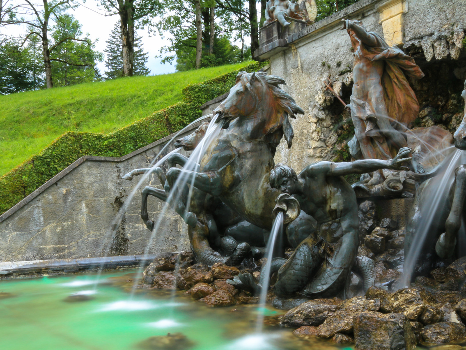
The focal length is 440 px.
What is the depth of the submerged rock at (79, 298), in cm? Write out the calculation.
Opposite edges: (63, 299), (92, 296)
Real span ≈ 33.7 cm
Span in pixels = √((92 − 63)² + (299 − 296)²) = 29 px
Distance from the camera = focal length × real span / span in pixels = 440 × 33.7 / 29 = 511.3 cm
